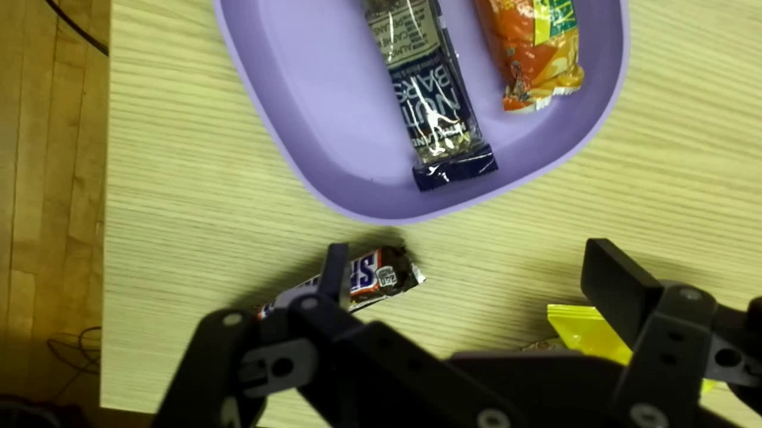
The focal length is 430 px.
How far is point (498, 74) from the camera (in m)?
0.242
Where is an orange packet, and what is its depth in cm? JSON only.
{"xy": [530, 28], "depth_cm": 20.5}
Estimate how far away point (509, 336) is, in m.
0.308
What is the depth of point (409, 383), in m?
0.077
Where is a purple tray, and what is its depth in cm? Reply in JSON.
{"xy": [308, 61], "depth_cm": 23.4}
